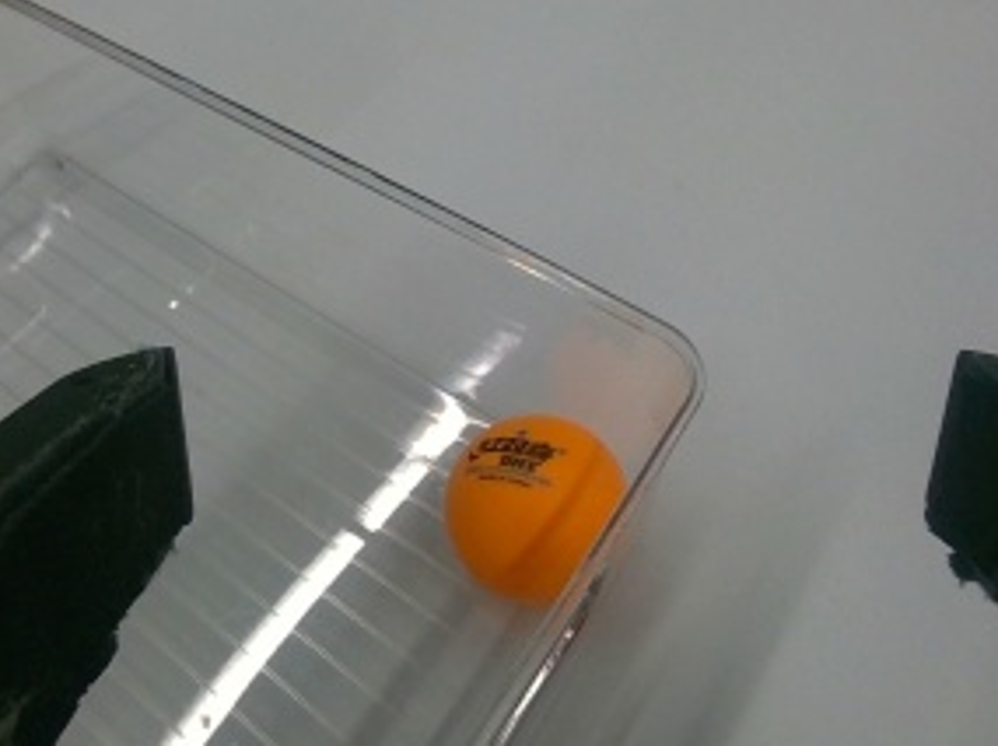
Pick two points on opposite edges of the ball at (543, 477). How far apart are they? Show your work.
Actual size ≈ 3.8 cm
Edges: (475, 577), (580, 424)
Size in the image = √((580 - 475)² + (577 - 424)²) = 186 px
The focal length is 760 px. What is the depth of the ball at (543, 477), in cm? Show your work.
Depth = focal length · actual size / size in the image = 760 · 3.8 / 186 = 15.5 cm
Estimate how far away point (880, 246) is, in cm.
23.7
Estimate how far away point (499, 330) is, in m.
0.229
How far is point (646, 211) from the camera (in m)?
0.251
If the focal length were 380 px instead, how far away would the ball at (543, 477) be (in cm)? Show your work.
Depth = focal length · actual size / size in the image = 380 · 3.8 / 186 = 7.8 cm
